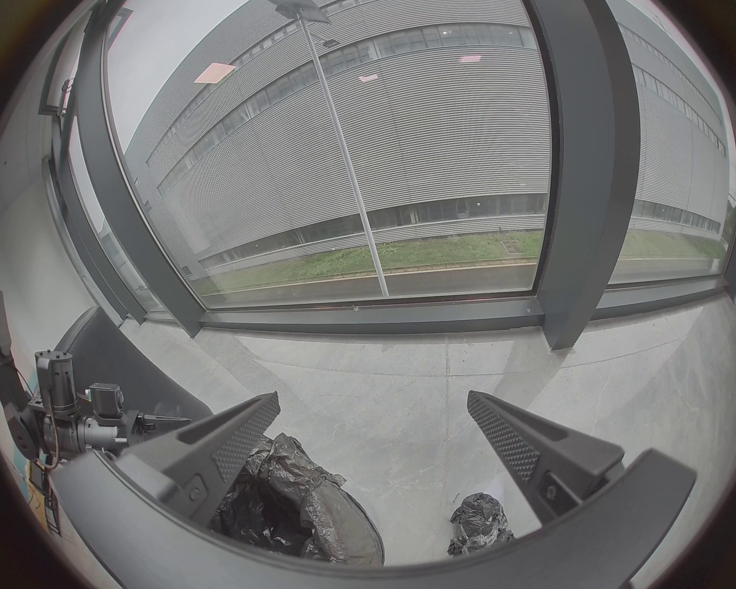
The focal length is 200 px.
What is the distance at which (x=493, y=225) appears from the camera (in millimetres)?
372

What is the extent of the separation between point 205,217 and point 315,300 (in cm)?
47.1

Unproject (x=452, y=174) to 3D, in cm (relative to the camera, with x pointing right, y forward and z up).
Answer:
(16.1, 33.4, 22.8)

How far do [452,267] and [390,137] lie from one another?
1.023 ft

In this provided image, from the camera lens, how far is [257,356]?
611mm

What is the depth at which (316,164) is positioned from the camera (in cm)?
37.9

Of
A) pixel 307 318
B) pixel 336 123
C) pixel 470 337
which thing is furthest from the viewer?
pixel 307 318

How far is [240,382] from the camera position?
542 millimetres

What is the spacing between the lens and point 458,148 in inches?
11.81

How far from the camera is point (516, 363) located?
367mm

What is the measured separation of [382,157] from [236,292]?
0.73 metres

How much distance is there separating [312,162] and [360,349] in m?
0.46

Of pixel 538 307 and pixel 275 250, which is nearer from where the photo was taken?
pixel 538 307

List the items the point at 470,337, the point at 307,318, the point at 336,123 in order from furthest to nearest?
the point at 307,318
the point at 470,337
the point at 336,123

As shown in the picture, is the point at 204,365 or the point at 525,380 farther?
the point at 204,365

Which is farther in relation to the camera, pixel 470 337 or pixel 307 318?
pixel 307 318

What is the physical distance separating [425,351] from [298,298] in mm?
434

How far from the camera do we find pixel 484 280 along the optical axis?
456 mm

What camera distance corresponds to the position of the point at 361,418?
1.276 ft

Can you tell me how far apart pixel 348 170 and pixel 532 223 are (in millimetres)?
403

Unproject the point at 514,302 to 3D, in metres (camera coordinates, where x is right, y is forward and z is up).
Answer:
(0.363, 0.434, -0.020)

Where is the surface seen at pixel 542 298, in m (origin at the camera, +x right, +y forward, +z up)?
(0.415, 0.388, -0.010)

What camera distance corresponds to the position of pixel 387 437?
347 mm
